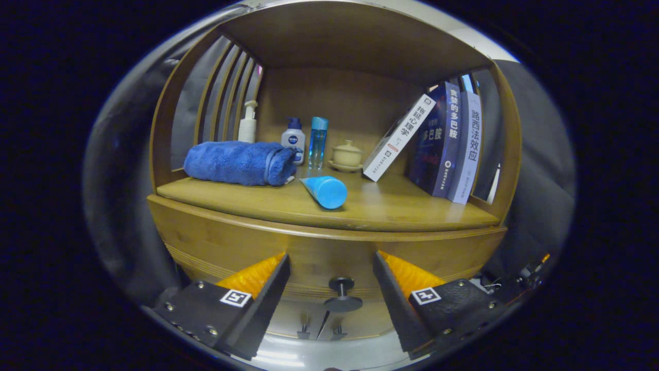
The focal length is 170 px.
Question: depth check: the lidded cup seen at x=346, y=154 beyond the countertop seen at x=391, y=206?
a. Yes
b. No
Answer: a

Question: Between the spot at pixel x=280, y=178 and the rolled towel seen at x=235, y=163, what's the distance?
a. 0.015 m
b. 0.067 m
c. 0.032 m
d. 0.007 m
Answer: b

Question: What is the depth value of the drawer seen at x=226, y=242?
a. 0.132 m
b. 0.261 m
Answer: a

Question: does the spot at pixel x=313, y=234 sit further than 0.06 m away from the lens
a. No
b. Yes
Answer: b

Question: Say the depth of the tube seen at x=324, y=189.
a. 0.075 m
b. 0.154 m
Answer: b

